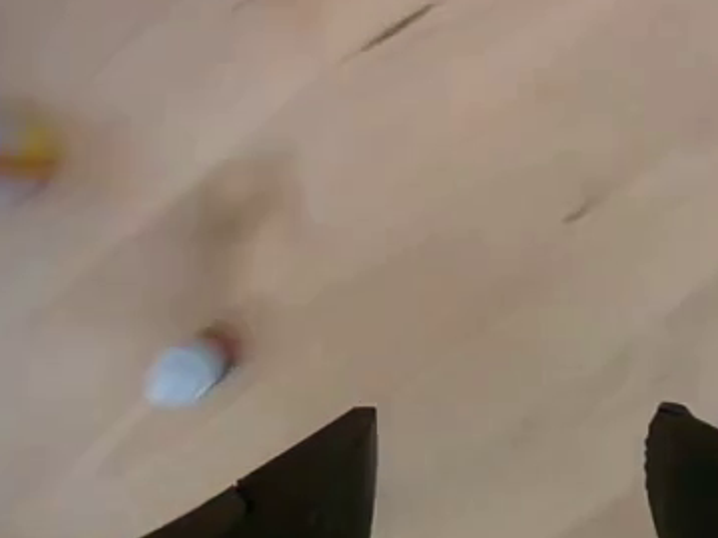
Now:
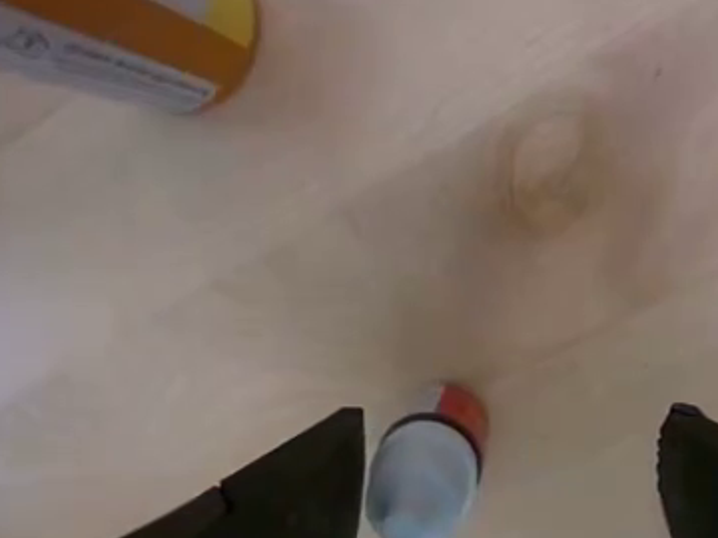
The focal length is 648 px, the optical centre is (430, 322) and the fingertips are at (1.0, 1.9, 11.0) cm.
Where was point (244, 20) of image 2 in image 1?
[45, 148]
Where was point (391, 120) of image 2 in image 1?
[147, 182]
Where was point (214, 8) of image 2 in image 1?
[25, 148]
